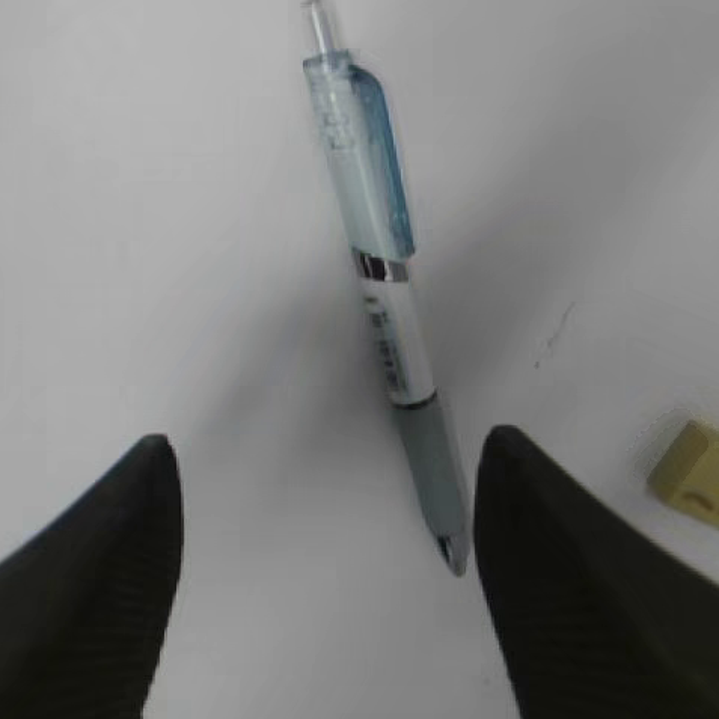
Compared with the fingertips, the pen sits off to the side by 6 mm to the right.
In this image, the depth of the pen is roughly 158 mm.
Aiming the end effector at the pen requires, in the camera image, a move up.
